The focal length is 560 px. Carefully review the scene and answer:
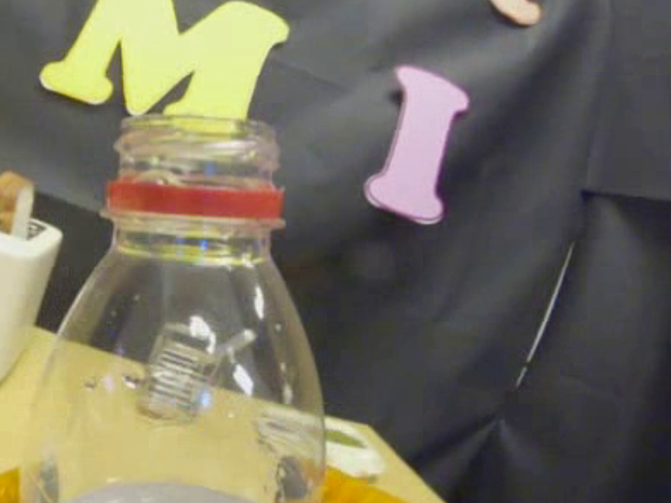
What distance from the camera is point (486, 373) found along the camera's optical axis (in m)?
1.074

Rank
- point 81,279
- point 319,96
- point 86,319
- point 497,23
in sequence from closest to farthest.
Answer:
point 86,319
point 81,279
point 319,96
point 497,23

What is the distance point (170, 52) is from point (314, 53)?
0.239m

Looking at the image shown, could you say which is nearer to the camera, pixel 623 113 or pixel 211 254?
pixel 211 254

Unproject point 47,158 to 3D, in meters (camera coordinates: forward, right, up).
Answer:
(0.712, -0.403, 0.156)

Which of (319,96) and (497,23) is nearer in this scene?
(319,96)

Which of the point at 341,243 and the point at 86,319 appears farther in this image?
the point at 341,243

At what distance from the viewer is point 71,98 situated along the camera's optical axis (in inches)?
28.45

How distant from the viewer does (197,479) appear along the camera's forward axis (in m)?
0.088

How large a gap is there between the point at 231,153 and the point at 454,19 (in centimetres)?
106.0

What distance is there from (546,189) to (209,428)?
1119 mm

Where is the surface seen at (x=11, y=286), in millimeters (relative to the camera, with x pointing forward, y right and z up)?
(422, -274, -36)

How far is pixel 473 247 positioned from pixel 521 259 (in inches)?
4.87

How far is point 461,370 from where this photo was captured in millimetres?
1046

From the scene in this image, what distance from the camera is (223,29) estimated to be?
2.673 feet

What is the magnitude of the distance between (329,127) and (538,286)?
22.20 inches

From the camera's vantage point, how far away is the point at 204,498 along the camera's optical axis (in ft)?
0.287

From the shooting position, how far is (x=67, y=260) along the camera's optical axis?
733mm

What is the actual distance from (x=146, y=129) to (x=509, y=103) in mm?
1063

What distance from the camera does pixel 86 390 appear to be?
87mm

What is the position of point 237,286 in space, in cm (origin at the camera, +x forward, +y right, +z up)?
(9.7, -1.7, -0.7)

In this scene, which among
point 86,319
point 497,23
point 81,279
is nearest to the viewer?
point 86,319

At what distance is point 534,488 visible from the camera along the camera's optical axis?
963 mm
